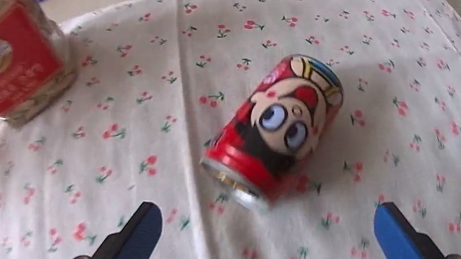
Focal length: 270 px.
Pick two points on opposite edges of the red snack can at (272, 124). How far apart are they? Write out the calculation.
Actual size ≈ 4.6 cm
Edges: (244, 102), (310, 156)
Size in the image = √((310 − 244)² + (156 − 102)²) = 85 px
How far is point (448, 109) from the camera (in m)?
0.214
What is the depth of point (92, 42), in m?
0.212
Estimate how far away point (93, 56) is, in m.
0.205
